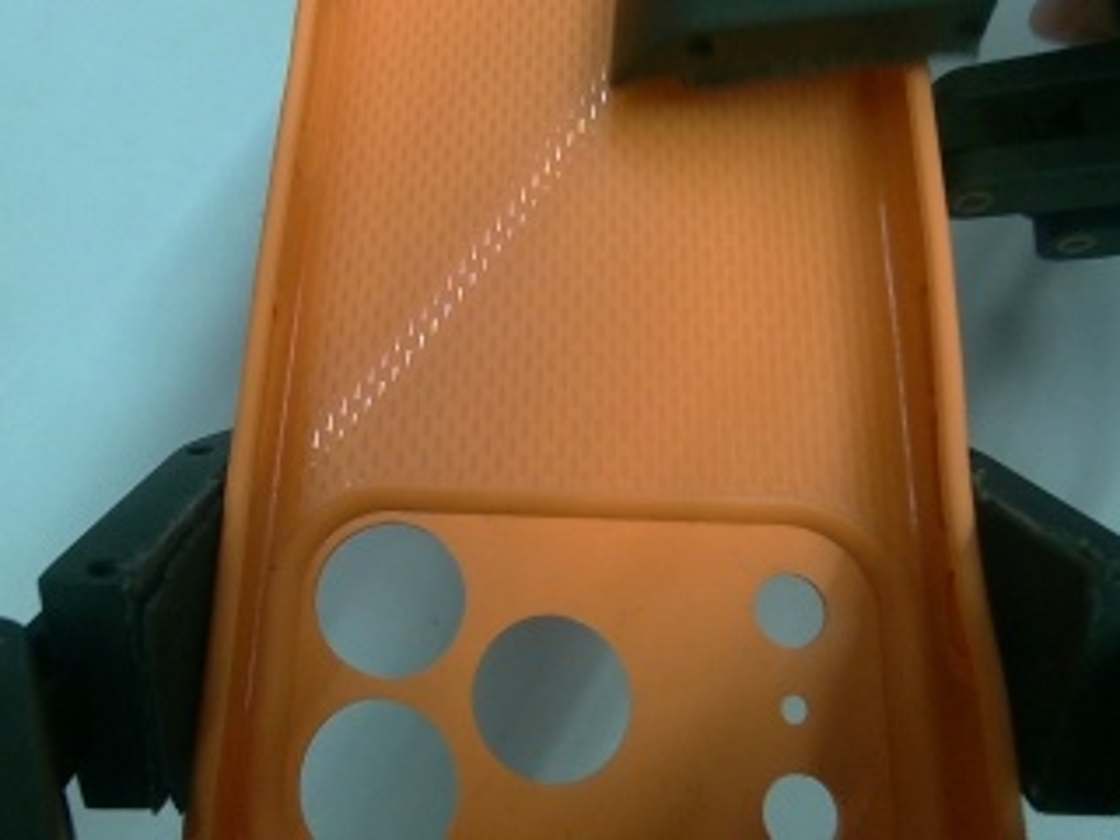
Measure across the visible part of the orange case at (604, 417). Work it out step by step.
Physical size: about 7.2 cm
Edge pixels: (241, 420), (965, 416)
Apparent size = sqrt((965 - 241)^2 + (420 - 416)^2) = 724 px
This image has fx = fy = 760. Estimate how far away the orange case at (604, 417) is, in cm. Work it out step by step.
Distance from the camera = focal length * physical size / apparent size = 760 * 7.2 / 724 = 7.6 cm
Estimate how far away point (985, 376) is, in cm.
16.4
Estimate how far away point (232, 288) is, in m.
0.174
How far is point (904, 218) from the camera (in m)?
0.087
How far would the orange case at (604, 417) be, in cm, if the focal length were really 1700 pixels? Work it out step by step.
Distance from the camera = focal length * physical size / apparent size = 1700 * 7.2 / 724 = 16.9 cm
